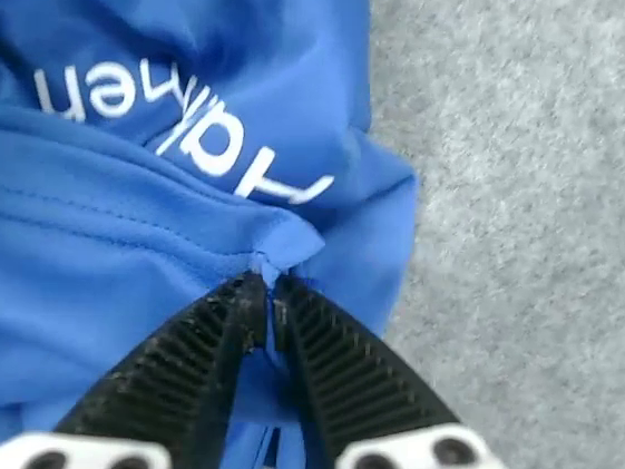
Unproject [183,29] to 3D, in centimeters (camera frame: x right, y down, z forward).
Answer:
(-3.3, -5.3, 12.8)

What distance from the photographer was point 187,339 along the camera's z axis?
0.10 m

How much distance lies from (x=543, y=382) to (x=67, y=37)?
184mm

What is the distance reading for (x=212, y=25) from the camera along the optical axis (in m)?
0.13

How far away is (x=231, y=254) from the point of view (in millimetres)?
137

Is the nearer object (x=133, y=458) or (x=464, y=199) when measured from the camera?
(x=133, y=458)

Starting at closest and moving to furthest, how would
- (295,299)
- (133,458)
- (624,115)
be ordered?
1. (133,458)
2. (295,299)
3. (624,115)

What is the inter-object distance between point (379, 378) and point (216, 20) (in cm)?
9.5

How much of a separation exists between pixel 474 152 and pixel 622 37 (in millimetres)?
54

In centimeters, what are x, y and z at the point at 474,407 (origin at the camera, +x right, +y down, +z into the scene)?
(5.6, 6.0, 18.1)

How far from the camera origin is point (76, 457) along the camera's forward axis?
74 mm

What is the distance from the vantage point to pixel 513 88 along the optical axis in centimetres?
15.3

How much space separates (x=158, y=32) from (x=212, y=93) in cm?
2.0

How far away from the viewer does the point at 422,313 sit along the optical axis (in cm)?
17.0

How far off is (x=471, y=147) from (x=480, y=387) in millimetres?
83

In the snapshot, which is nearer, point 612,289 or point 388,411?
point 388,411

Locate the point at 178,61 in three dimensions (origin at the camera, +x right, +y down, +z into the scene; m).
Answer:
(-0.035, -0.046, 0.132)

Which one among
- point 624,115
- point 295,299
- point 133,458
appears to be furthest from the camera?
point 624,115

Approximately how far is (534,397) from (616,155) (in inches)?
3.40

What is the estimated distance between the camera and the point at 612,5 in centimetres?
14.8

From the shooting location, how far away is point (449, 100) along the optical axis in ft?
0.50

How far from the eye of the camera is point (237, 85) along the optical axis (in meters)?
0.13

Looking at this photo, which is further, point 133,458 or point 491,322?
point 491,322
